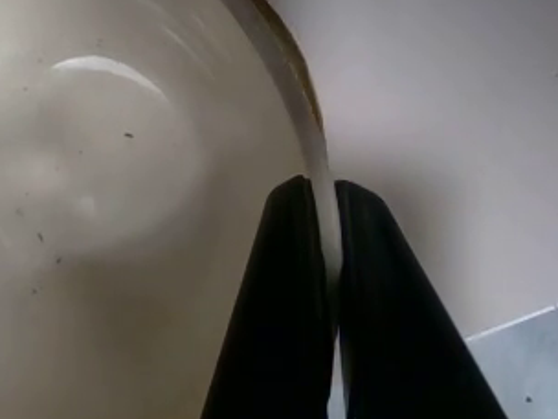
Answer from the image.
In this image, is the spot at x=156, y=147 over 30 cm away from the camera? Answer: no
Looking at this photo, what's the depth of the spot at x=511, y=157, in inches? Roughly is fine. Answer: 7 in
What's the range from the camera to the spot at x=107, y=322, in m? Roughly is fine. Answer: 0.18 m
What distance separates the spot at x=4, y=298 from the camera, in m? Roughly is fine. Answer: 0.18 m
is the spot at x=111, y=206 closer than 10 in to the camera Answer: yes
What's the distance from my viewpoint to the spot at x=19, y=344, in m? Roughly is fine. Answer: 0.17 m
